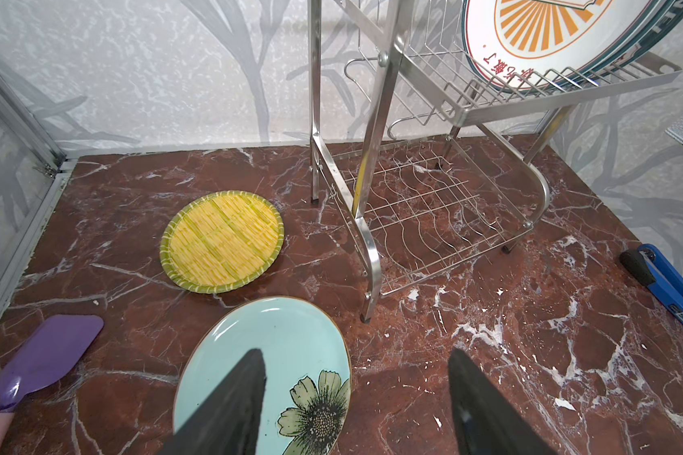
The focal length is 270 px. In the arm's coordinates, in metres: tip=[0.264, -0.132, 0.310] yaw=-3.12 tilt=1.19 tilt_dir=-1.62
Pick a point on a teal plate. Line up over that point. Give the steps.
Teal plate: pixel (275, 326)
Going straight down, the gripper lands at: (315, 436)
Error right in the picture ≈ -0.066 m
Error up in the picture ≈ 0.114 m
Picture right, in the arm's axes = (cos(yaw), sin(yaw)) = (cos(-3.12), sin(-3.12)) = (-1.000, -0.022)
Picture up, in the arm's axes = (-sin(yaw), cos(yaw)) = (0.022, -1.000)
Move = error right × picture right + error up × picture up = -0.066 × (-1.000, -0.022) + 0.114 × (0.022, -1.000) = (0.069, -0.113) m
New position = tip + move = (0.264, -0.132) + (0.069, -0.113) = (0.333, -0.245) m
Distance to move = √(0.069² + (-0.113)²) = 0.132 m
Lined up to begin with (within 0.02 m)? 0.132 ≥ 0.02, so no
